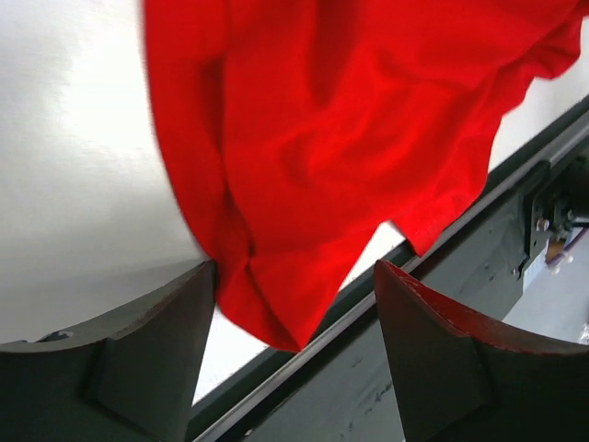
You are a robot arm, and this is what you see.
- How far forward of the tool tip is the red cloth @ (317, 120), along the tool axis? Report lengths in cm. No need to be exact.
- Roughly 4 cm
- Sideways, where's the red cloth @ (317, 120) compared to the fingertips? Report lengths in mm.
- Right by 10 mm
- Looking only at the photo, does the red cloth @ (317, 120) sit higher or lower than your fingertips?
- Higher
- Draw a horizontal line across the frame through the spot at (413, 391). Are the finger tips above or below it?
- Above
